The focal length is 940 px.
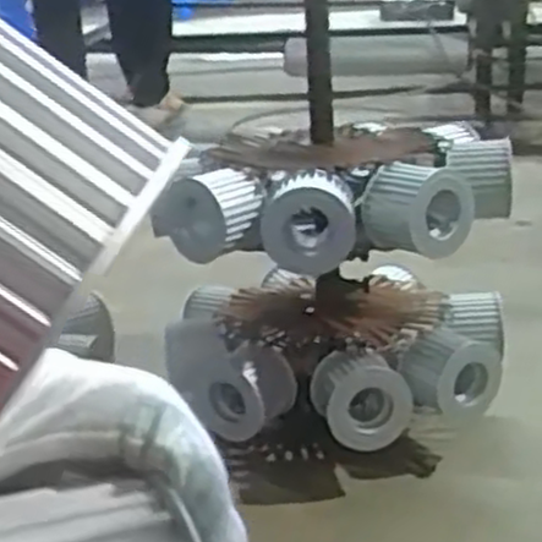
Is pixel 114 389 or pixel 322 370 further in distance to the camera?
pixel 322 370

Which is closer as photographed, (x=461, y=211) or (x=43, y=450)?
(x=43, y=450)

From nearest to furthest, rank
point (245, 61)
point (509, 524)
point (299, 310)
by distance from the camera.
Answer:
point (509, 524) → point (299, 310) → point (245, 61)

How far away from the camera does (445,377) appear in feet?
2.812

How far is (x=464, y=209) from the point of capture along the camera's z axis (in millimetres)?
796

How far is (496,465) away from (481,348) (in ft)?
0.358

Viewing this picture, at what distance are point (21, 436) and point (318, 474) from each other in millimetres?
715

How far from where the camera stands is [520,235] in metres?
1.427

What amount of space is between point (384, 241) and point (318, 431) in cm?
21.5

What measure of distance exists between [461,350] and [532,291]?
43.1 cm

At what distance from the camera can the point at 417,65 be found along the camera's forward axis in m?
2.194

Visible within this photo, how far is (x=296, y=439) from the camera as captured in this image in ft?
3.040

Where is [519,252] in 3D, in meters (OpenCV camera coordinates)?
(0.354, -0.026, 1.367)

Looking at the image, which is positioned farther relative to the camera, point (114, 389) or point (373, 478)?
point (373, 478)

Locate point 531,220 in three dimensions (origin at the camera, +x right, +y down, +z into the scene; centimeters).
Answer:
(40.0, -7.7, 147.5)

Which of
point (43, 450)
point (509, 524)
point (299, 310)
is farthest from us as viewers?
point (299, 310)

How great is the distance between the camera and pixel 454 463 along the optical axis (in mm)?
880

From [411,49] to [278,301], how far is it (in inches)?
54.41

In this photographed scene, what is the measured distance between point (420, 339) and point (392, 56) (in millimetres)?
1449

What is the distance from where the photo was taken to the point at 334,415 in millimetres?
817

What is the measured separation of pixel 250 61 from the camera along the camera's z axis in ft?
9.365

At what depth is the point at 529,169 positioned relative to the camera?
65.77 inches

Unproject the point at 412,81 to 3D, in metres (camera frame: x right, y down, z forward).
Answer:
(0.332, -0.444, 2.243)
